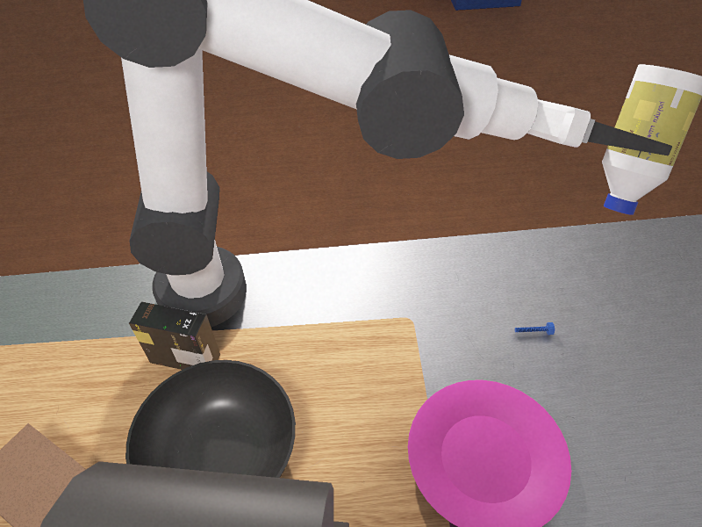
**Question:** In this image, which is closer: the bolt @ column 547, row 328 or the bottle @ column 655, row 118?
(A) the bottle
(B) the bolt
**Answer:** (A) the bottle

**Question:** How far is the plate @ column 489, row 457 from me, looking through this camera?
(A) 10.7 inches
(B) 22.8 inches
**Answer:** (B) 22.8 inches

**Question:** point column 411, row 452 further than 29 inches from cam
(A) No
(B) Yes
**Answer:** (A) No

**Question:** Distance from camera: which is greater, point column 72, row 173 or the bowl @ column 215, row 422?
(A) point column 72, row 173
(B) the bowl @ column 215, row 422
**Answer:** (A) point column 72, row 173

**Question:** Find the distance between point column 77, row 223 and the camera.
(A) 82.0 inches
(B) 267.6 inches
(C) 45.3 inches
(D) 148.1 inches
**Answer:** (A) 82.0 inches

